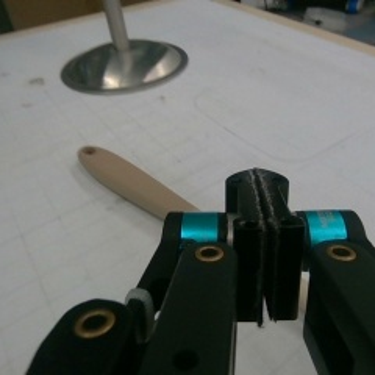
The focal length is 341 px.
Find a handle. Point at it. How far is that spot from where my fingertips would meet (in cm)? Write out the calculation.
Where the fingertips would meet: at (245, 206), depth ≈ 11.2 cm
Handle: at (130, 183), depth ≈ 22.3 cm
Ahead = object depth - fingertip depth = 22.3 - 11.2 = 11.1 cm
Right of the fingertips ≈ -6.7 cm
Down from the fingertips ≈ -0.9 cm
Straight-line distance = √(ahead² + right² + down²) = √(11.1² + (-6.7)² + (-0.9)²) = 13.0 cm
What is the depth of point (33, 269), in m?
0.196
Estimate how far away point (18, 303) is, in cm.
18.0
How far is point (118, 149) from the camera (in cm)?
27.8
